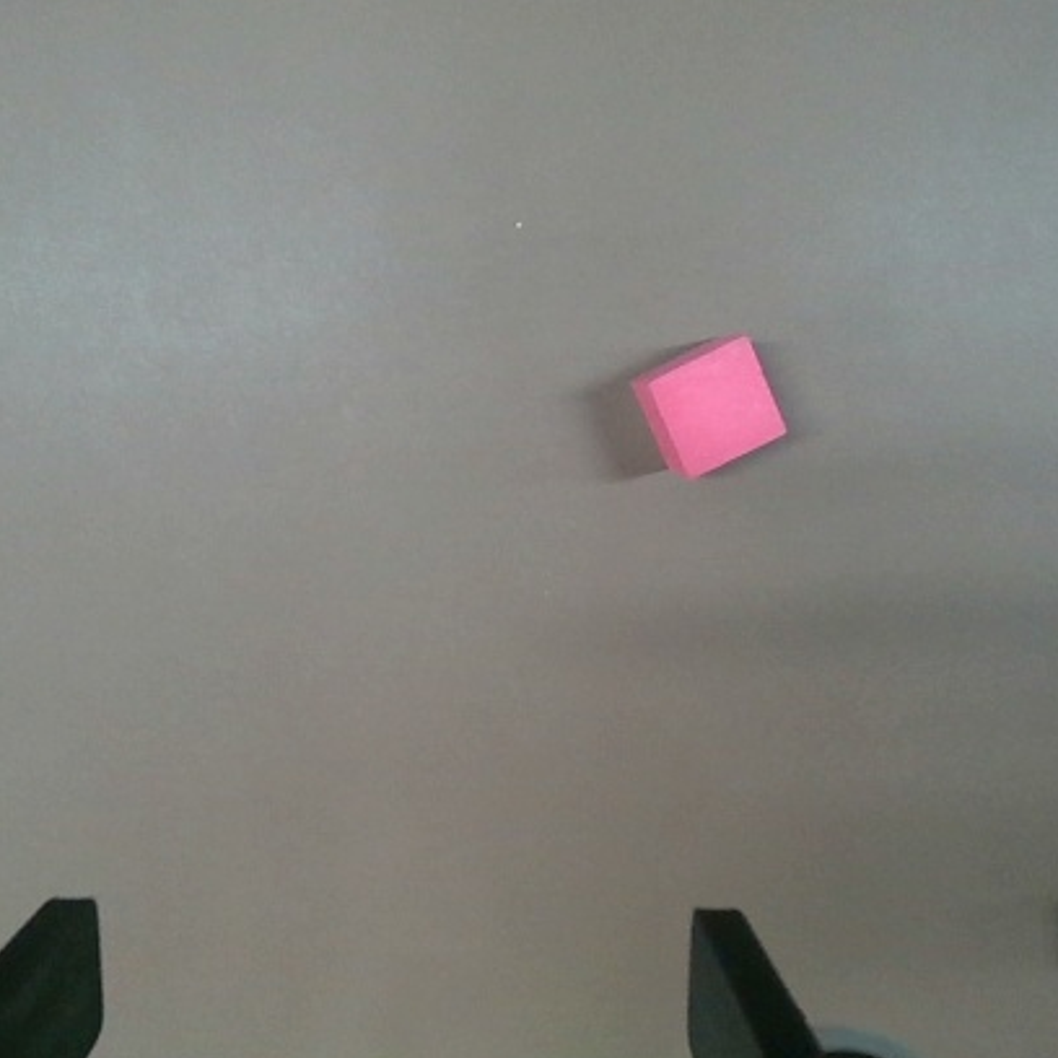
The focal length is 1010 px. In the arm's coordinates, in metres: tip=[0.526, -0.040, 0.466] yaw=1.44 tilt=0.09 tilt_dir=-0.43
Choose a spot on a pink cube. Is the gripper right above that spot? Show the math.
Pink cube: pixel (706, 403)
Where the gripper would land: (463, 551)
Offset right in the image ≈ 0.135 m
Offset up in the image ≈ 0.089 m
Image right, in the arm's axes = (cos(yaw), sin(yaw)) = (cos(1.44), sin(1.44)) = (0.130, 0.991)
Image up, in the arm's axes = (-sin(yaw), cos(yaw)) = (-0.991, 0.130)
Move = offset right × image right + offset up × image up = 0.135 × (0.130, 0.991) + 0.089 × (-0.991, 0.130) = (-0.071, 0.145) m
Target = tip + move = (0.526, -0.040) + (-0.071, 0.145) = (0.455, 0.105) m
Distance to move = √((-0.071)² + 0.145²) = 0.161 m
Lined up (within 0.02 m)? 0.161 ≥ 0.02, so no
